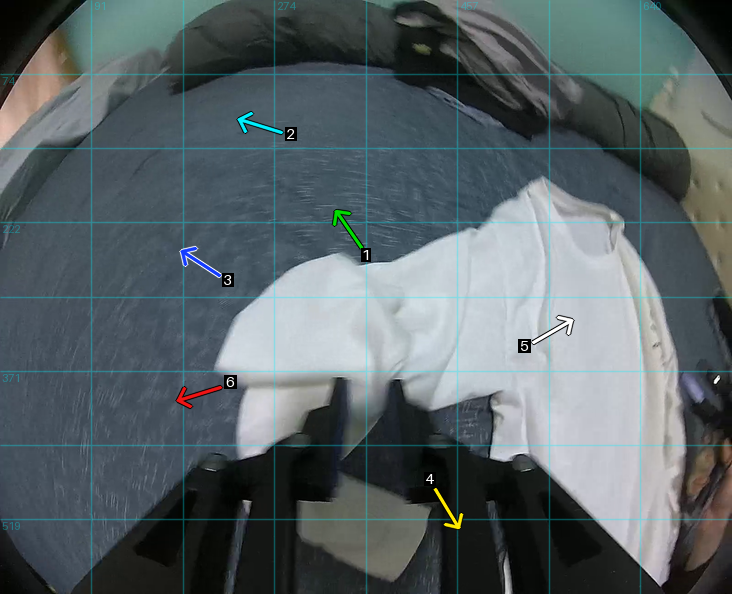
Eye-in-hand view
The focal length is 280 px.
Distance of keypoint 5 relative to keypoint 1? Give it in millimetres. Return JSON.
{"value_mm": 262}
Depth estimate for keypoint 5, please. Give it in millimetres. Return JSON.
{"value_mm": 233}
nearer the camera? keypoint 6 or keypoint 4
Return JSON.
{"value": "keypoint 4"}
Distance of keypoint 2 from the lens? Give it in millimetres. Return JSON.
{"value_mm": 337}
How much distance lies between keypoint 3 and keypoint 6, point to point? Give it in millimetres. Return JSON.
{"value_mm": 137}
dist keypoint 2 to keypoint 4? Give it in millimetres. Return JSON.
{"value_mm": 507}
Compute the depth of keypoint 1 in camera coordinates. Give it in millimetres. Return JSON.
{"value_mm": 260}
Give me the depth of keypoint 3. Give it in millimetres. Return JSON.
{"value_mm": 219}
